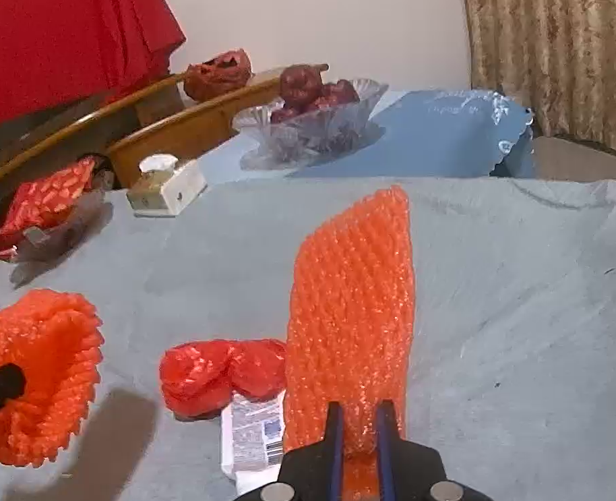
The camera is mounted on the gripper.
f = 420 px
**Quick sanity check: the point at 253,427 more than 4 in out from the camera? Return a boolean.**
true

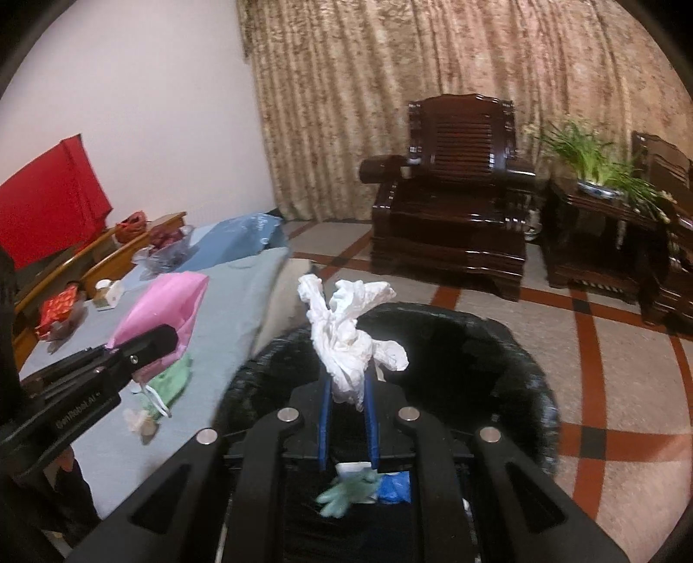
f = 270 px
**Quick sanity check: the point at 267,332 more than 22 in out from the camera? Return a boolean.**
false

